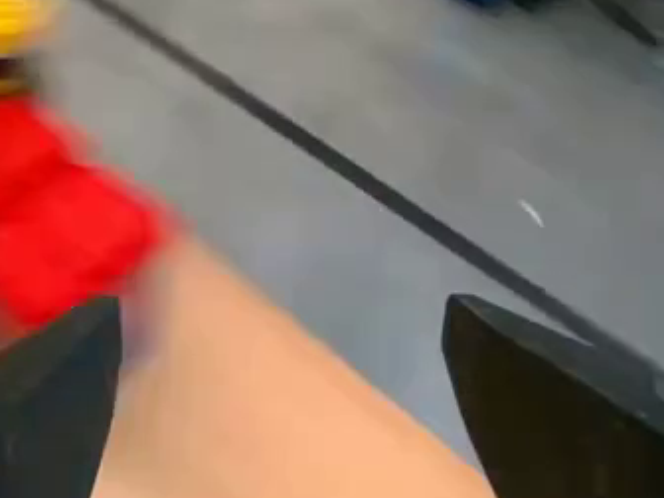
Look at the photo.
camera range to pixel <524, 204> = 188.6 cm
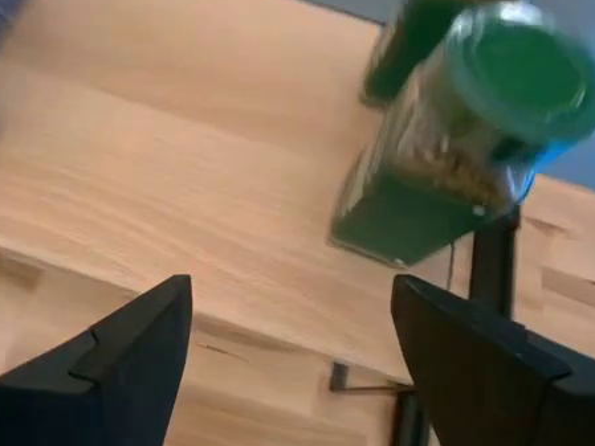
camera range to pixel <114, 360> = 6.0 cm
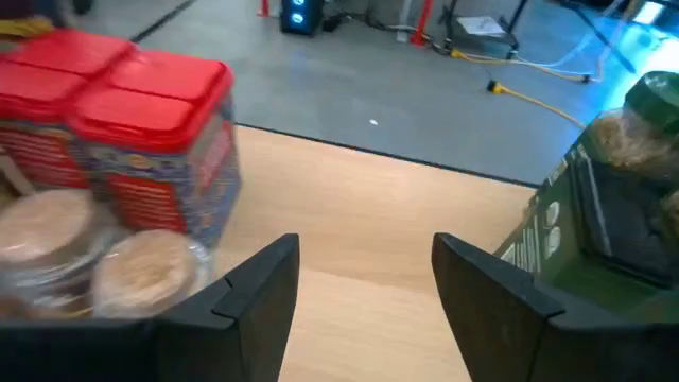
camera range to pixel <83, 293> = 13.1 cm
